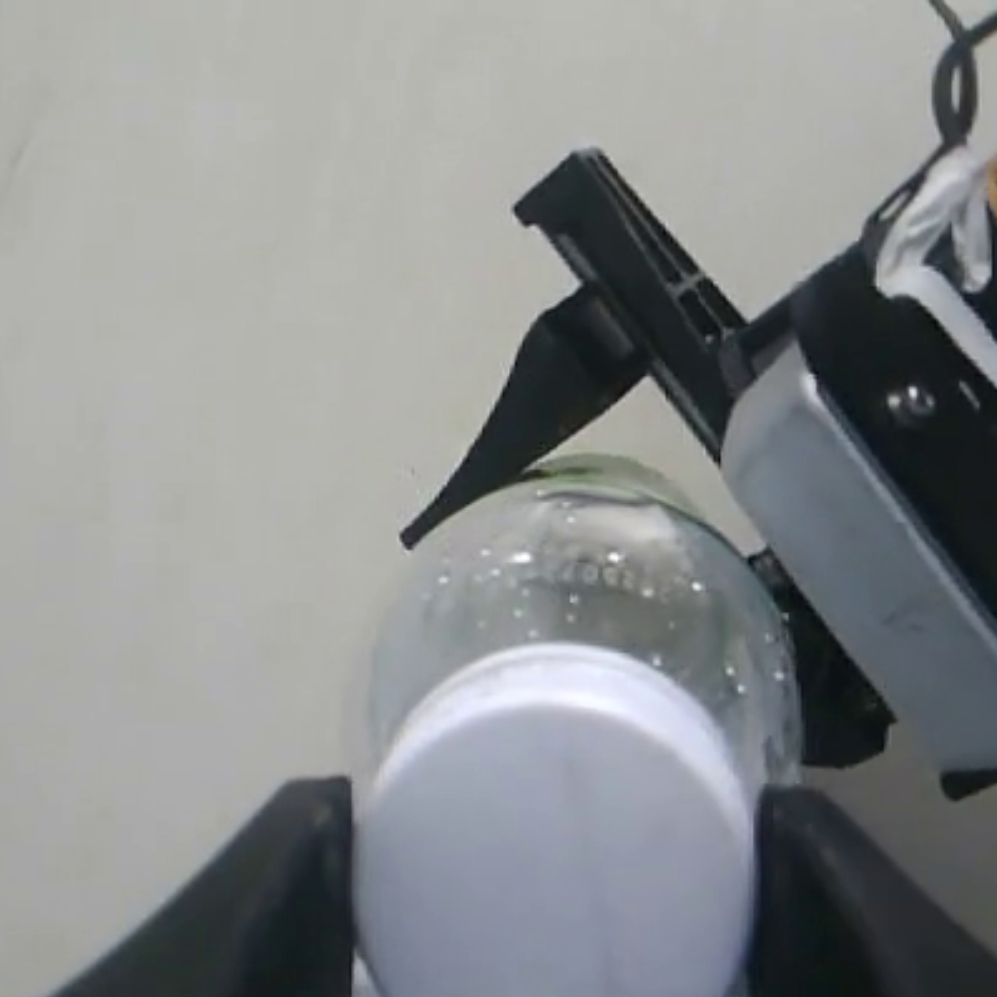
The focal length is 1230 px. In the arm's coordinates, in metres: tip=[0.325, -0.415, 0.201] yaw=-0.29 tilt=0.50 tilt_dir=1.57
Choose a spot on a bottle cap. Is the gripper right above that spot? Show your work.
Bottle cap: at (556, 892)
Spot straight below the gripper: (683, 758)
Gap right in the picture: about 0.002 m
Gap up in the picture: about 0.002 m
Picture right, in the arm's axes = (cos(yaw), sin(yaw)) = (cos(-0.29), sin(-0.29)) = (0.958, -0.286)
Picture up, in the arm's axes = (-sin(yaw), cos(yaw)) = (0.286, 0.958)
Move = gap right * picture right + gap up * picture up = 0.002 * (0.958, -0.286) + 0.002 * (0.286, 0.958) = (0.002, 0.001) m
New position = tip + move = (0.325, -0.415) + (0.002, 0.001) = (0.327, -0.414) m
Distance to move = sqrt(0.002^2 + 0.001^2) = 0.002 m
Lined up (within 0.02 m)? 0.002 < 0.02, so yes
